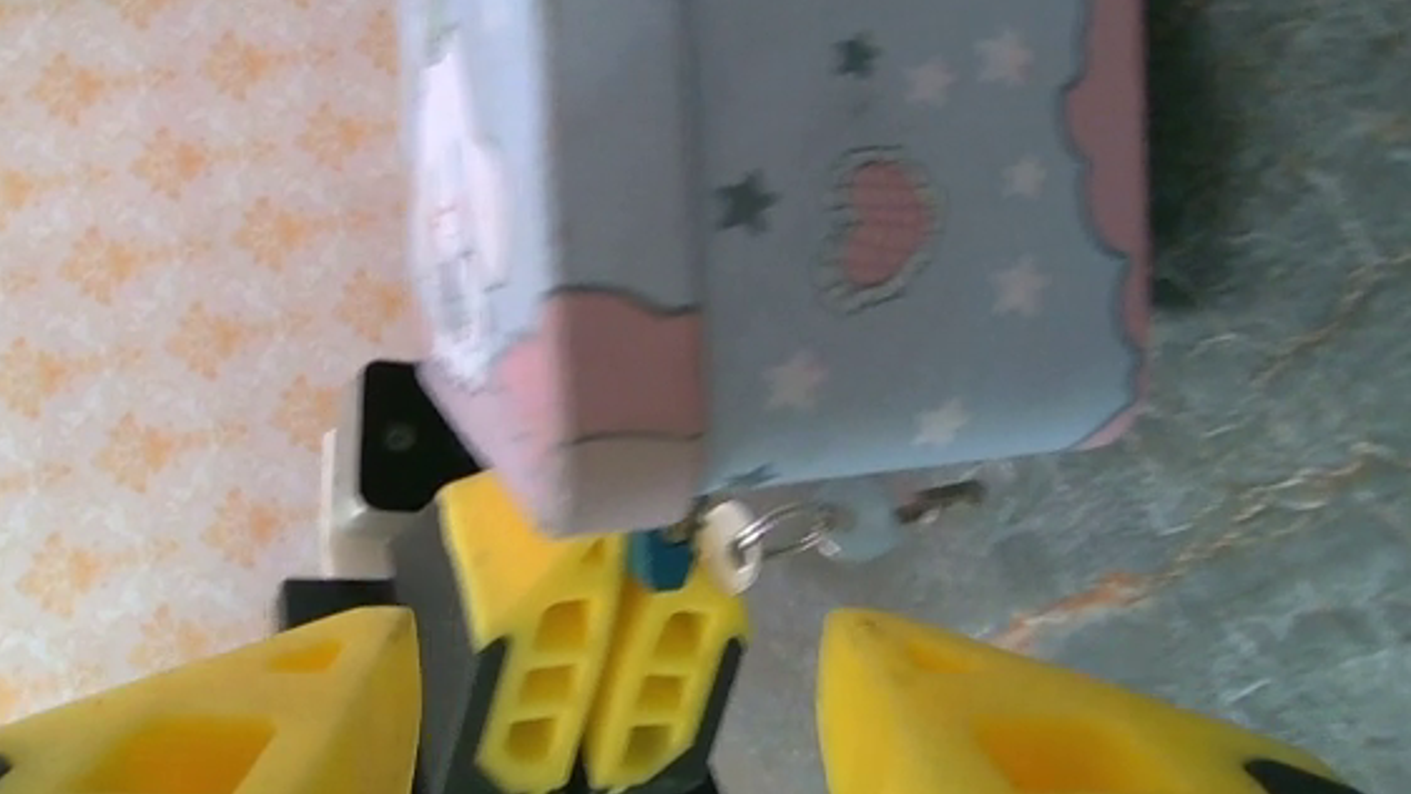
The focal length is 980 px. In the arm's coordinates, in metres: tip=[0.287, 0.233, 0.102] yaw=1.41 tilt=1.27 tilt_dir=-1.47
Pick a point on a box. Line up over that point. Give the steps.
Box: pixel (772, 3)
Where the gripper would land: (1350, 429)
Offset right in the picture ≈ -0.041 m
Offset up in the picture ≈ 0.043 m
Picture right, in the arm's axes = (cos(yaw), sin(yaw)) = (cos(1.41), sin(1.41)) = (0.160, 0.987)
Picture up, in the arm's axes = (-sin(yaw), cos(yaw)) = (-0.987, 0.160)
Move = offset right · picture right + offset up · picture up = -0.041 · (0.160, 0.987) + 0.043 · (-0.987, 0.160) = (-0.049, -0.034) m
Goal = tip + move = (0.287, 0.233) + (-0.049, -0.034) = (0.238, 0.199) m
Length of the move = √((-0.049)² + (-0.034)²) = 0.060 m
Lined up already (within 0.02 m)? 0.060 ≥ 0.02, so no
